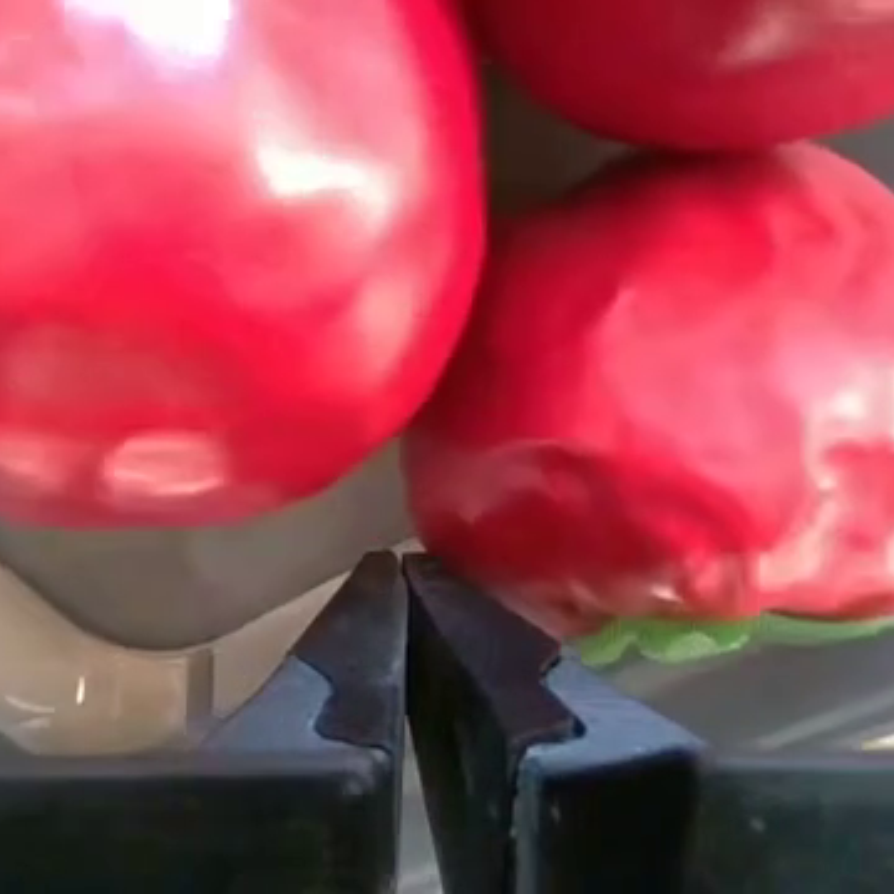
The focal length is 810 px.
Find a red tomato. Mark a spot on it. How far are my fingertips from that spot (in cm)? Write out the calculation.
Where the fingertips would meet: pixel (415, 589), depth ≈ 10.9 cm
Red tomato: pixel (716, 438), depth ≈ 8.1 cm
Ahead = object depth − fingertip depth = 8.1 − 10.9 = -2.8 cm
Right of the fingertips ≈ 2.8 cm
Down from the fingertips ≈ -2.0 cm
Total distance = √(ahead² + right² + down²) = √((-2.8)² + 2.8² + (-2.0)²) = 4.4 cm
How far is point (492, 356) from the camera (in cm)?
9.3
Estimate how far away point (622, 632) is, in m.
0.095
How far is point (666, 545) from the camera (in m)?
0.084
